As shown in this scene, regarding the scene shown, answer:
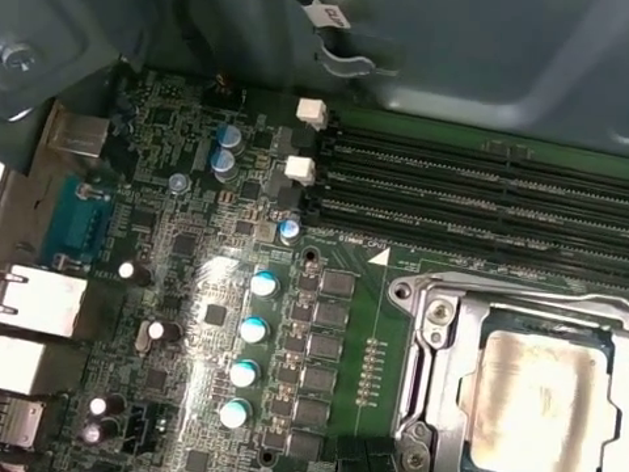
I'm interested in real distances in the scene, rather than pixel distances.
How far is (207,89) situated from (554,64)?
116 mm

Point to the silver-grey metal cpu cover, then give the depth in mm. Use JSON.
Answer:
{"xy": [438, 382], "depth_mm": 159}

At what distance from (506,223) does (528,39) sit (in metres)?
0.06

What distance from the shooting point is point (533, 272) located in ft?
0.56

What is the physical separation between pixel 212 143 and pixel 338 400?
98mm

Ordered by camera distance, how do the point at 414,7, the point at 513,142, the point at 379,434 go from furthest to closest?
the point at 513,142, the point at 379,434, the point at 414,7

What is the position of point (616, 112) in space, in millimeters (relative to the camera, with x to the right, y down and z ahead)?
(94, -39, 160)

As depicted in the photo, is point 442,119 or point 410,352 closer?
point 410,352

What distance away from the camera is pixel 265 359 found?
16.7 centimetres

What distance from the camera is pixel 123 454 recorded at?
6.36 inches

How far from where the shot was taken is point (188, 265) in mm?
175

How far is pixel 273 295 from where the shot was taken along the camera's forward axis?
6.72 inches

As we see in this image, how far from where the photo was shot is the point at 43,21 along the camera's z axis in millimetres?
118

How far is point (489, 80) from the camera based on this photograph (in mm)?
165

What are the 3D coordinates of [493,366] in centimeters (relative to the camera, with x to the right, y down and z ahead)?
(5.6, 4.1, 15.8)

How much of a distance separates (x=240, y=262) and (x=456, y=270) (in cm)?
7.2

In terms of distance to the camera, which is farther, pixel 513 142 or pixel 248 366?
pixel 513 142

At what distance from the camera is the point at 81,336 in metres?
0.15

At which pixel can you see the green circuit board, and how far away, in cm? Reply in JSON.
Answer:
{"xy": [346, 331], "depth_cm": 16.9}
